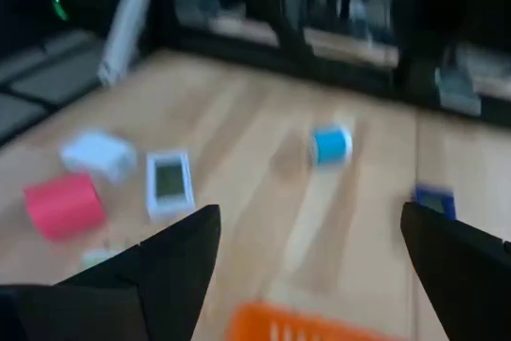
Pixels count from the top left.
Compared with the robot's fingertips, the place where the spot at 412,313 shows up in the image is lower.
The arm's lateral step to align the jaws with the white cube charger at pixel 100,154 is 0.169 meters to the left.
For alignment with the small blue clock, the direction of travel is right.
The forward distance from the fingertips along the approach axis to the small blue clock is 0.150 meters.
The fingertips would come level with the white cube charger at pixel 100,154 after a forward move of 0.148 meters.
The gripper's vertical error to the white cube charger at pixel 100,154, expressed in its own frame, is 0.025 meters down.
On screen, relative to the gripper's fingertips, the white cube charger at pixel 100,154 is higher.
